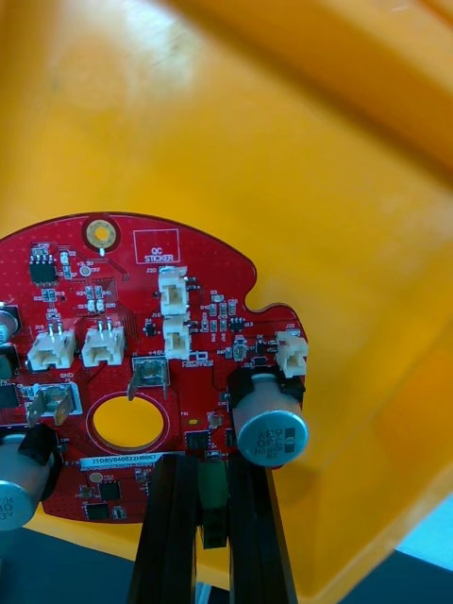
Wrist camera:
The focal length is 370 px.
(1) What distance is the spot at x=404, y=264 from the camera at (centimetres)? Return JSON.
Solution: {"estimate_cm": 22.3}
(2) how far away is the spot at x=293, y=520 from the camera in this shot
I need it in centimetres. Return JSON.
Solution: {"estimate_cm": 28.8}
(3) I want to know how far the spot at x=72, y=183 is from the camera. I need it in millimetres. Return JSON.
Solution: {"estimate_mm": 201}
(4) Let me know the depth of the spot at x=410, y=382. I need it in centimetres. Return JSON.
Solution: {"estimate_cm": 24.9}
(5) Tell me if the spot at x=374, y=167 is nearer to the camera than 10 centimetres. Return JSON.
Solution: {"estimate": false}
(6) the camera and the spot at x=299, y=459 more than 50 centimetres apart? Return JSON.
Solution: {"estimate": false}
